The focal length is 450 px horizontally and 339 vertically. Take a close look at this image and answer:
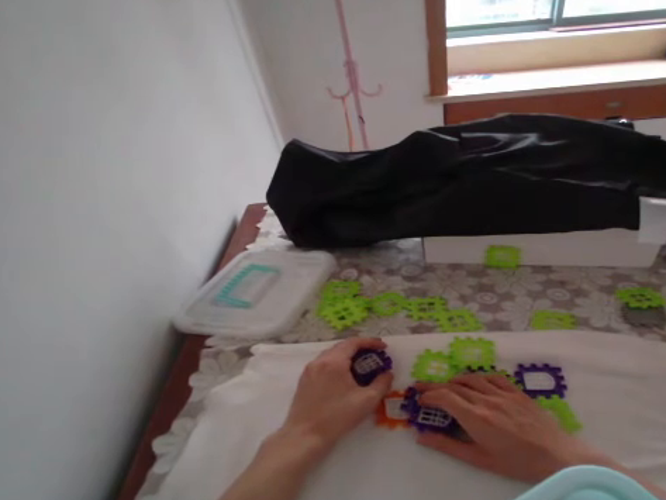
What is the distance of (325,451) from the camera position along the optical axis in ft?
1.30

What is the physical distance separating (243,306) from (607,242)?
1.831ft

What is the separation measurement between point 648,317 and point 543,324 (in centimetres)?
13.7

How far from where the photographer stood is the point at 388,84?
5.435 ft

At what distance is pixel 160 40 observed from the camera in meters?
0.87

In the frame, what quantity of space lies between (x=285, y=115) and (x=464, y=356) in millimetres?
1487

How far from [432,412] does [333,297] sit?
0.28 m

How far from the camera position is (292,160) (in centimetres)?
74.8

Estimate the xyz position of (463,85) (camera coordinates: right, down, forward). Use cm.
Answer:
(56.7, -92.7, 191.9)

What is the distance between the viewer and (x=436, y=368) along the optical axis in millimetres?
491

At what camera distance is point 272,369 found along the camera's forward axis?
0.51 metres

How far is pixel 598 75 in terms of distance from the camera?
1949 millimetres

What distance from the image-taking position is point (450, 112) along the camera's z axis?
1.87m

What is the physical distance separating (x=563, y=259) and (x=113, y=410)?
640mm

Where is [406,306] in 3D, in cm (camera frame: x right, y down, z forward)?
(10.4, 10.7, 61.5)

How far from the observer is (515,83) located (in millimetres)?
1916

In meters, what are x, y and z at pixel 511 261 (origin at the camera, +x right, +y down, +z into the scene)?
(0.279, 0.024, 0.661)

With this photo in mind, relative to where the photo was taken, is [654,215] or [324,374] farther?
[654,215]

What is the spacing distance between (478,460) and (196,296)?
504 millimetres
